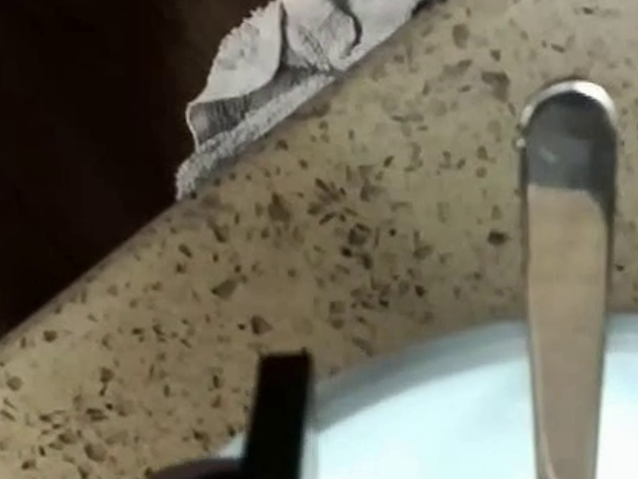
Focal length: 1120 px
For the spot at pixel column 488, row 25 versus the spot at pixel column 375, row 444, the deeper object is the spot at pixel column 488, row 25.
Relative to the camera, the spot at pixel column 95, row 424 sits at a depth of 25 centimeters.
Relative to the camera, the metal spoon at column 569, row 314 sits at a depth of 15 centimeters.
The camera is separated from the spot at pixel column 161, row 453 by 25 centimeters.
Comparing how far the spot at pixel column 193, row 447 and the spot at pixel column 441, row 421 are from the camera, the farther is the spot at pixel column 193, row 447.
